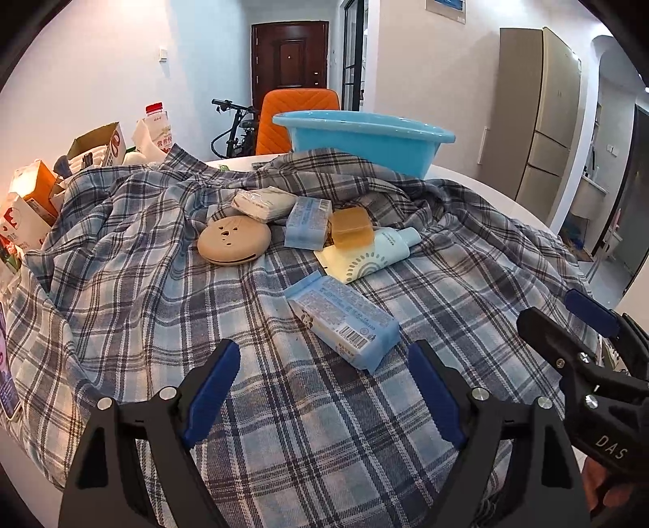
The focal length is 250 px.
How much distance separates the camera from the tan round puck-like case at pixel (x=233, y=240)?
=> By my estimate, the tan round puck-like case at pixel (x=233, y=240) is 24.6 cm from the camera.
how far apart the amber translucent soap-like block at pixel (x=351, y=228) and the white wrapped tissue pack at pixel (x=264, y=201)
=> distance from the amber translucent soap-like block at pixel (x=351, y=228) to the white wrapped tissue pack at pixel (x=264, y=201) is roughly 10.2 cm
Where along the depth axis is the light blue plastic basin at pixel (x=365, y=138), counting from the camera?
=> Along the camera's viewing axis, the light blue plastic basin at pixel (x=365, y=138) is 26.7 cm out.
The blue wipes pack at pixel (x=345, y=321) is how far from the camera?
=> The camera is separated from the blue wipes pack at pixel (x=345, y=321) by 17.2 cm.
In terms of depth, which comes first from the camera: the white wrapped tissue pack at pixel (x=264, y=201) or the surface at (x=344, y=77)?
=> In the comparison between the white wrapped tissue pack at pixel (x=264, y=201) and the surface at (x=344, y=77), the closer to the camera is the white wrapped tissue pack at pixel (x=264, y=201).
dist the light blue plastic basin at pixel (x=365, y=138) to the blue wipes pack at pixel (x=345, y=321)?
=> From the light blue plastic basin at pixel (x=365, y=138) to the blue wipes pack at pixel (x=345, y=321) it is 22.1 cm.
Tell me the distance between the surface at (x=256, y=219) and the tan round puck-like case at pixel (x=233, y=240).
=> As the crow flies, the surface at (x=256, y=219) to the tan round puck-like case at pixel (x=233, y=240) is 3.9 cm.
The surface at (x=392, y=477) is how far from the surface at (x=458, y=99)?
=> Going straight from the surface at (x=458, y=99) to the surface at (x=392, y=477) covers 201.2 cm.
